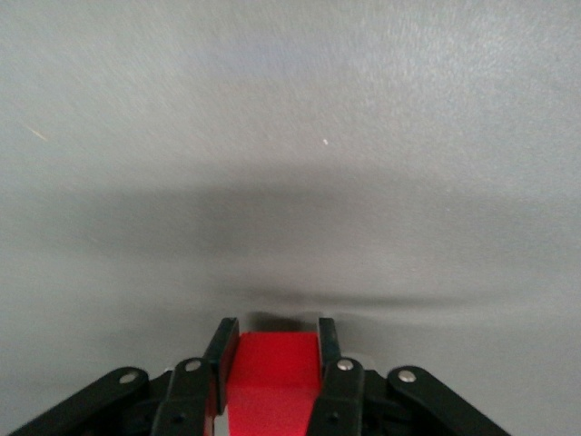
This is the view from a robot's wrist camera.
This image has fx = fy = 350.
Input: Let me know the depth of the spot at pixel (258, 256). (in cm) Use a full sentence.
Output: The camera is separated from the spot at pixel (258, 256) by 16 cm.
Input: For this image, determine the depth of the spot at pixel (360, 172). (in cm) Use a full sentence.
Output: The camera is separated from the spot at pixel (360, 172) by 15 cm.
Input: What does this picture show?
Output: It shows a black gripper with a red block between its fingers, in front of a plain grey surface.
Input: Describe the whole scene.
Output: A black gripper reaches in from the bottom of the view, with a bright red block between its two fingers. Behind it is a plain, smooth grey surface with soft shadows and a couple of tiny light specks. Nothing else is in view.
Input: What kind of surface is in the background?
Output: It is a plain, smooth grey surface with a slight sheen.
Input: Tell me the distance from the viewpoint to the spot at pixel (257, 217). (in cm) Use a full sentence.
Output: The z-distance from the camera to the spot at pixel (257, 217) is 15 cm.
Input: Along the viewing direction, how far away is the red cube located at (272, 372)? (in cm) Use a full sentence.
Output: Relative to the camera, the red cube located at (272, 372) sits at a depth of 13 cm.
